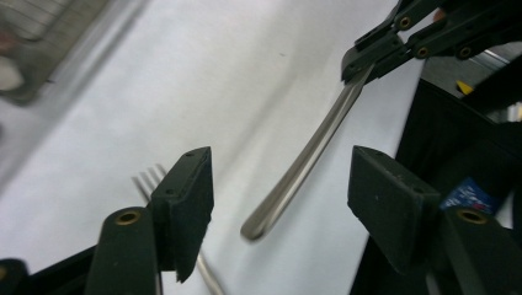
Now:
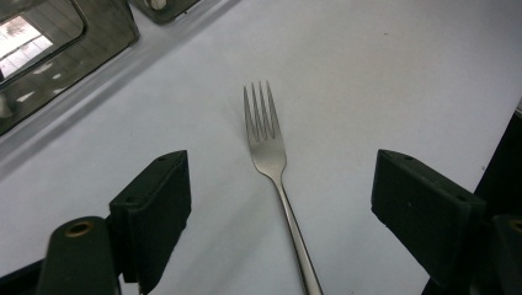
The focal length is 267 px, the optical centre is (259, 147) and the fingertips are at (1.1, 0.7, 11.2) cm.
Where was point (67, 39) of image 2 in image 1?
out of view
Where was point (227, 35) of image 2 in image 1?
[109, 99]
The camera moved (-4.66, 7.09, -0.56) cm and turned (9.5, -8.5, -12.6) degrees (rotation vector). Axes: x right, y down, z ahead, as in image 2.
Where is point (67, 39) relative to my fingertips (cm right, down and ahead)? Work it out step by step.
Match in image 1: out of view, so can't triangulate
Estimated depth: about 16.0 cm
Right of the camera: about -11.7 cm
Down from the camera: about -6.5 cm
From the fingertips = (right, down, depth) - fingertips = (-11.7, -6.5, 16.0) - (1.1, 0.7, 11.2) = (-12.8, -7.2, 4.8) cm
Would the fingertips close on that exact spot? no
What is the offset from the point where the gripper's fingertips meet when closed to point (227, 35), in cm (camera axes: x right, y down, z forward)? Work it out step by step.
Match in image 1: (109, 99)
Lens distortion: small
Without the rotation = (109, 99) rotated by (-9.5, 8.5, 12.6) degrees = (168, 121)
Shift in y = 121 - 35 = 86 px
Pixels from centre = 121 - 147 = -26 px
Depth = (focal length * move down - pixels from centre * move ahead) / shift = (267 * 7.09 - (-26) * (-0.56)) / 86 = (1893.03 - 14.56) / 86 = 1878.47 / 86 = 21.8 cm
Right of the camera = (x - centre x) * depth / focal length = (227 - 259) * 21.8 / 267 = -2.6 cm
Down from the camera = (y - centre y) * depth / focal length = (35 - 147) * 21.8 / 267 = -9.1 cm
From the fingertips = (right, down, depth) - fingertips = (-2.6, -9.1, 21.8) - (1.1, 0.7, 11.2) = (-3.7, -9.8, 10.6) cm
Would the fingertips close on that exact spot? no
